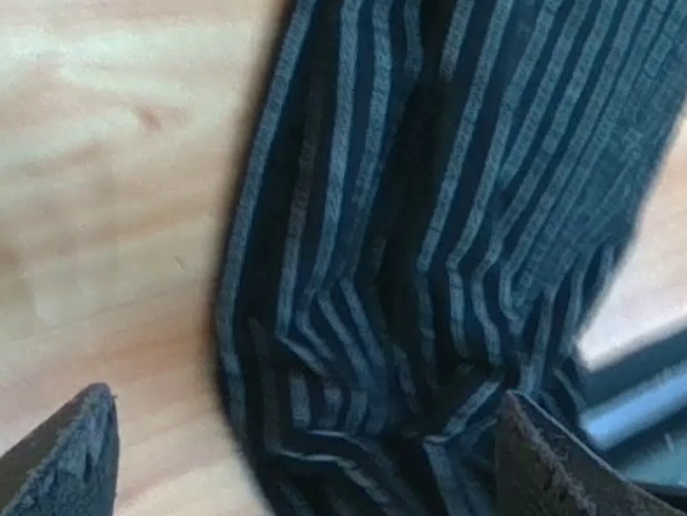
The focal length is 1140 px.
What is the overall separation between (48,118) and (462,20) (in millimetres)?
65

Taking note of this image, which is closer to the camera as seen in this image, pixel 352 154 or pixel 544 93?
pixel 352 154

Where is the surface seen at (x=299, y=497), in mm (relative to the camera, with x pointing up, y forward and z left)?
(-38, 182, 7)

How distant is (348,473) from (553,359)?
5.9 centimetres

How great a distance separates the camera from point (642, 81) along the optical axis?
0.698ft

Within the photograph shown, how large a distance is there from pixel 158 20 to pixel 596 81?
0.289 feet

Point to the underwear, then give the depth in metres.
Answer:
[544,79], 0.191 metres

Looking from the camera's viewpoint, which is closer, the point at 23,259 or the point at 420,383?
the point at 23,259

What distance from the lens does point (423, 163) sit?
18.1 centimetres

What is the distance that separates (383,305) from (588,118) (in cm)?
5.1

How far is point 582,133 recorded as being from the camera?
20.5 centimetres

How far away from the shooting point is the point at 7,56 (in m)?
0.135

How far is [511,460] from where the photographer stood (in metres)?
0.134

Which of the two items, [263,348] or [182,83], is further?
[263,348]

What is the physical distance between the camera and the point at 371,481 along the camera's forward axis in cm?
18.3

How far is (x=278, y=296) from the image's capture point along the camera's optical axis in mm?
174

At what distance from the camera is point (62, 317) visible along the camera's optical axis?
0.156 metres

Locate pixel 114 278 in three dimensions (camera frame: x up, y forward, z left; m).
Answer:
(-0.003, 0.159, 0.032)
